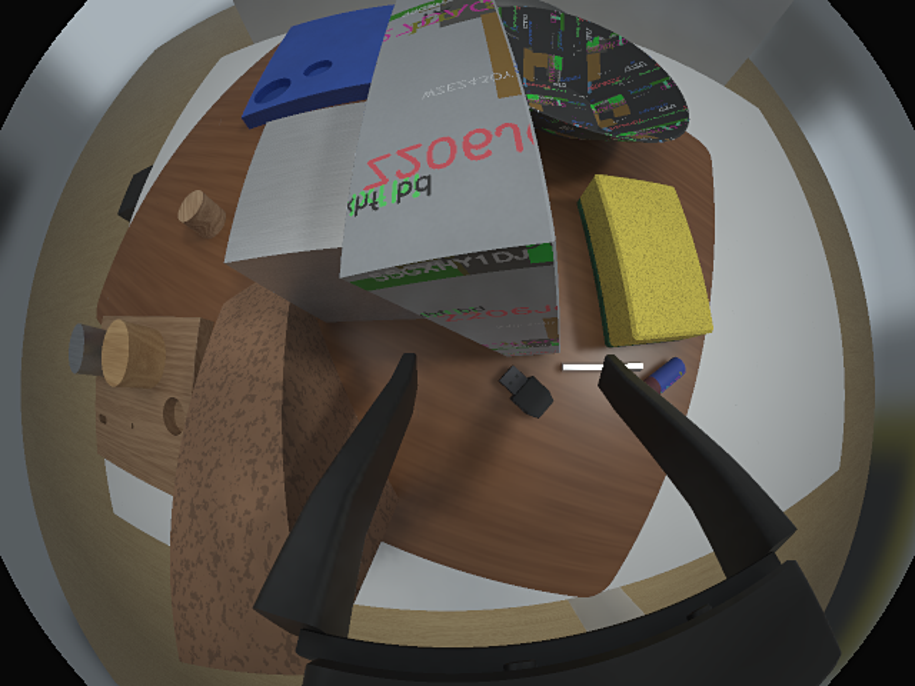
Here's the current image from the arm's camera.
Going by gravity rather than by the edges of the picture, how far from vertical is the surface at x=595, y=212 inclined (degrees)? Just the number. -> 0
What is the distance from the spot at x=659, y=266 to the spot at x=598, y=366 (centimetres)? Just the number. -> 7
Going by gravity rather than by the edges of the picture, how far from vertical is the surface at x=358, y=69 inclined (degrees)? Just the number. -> 90
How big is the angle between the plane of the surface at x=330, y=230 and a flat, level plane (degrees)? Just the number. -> 0
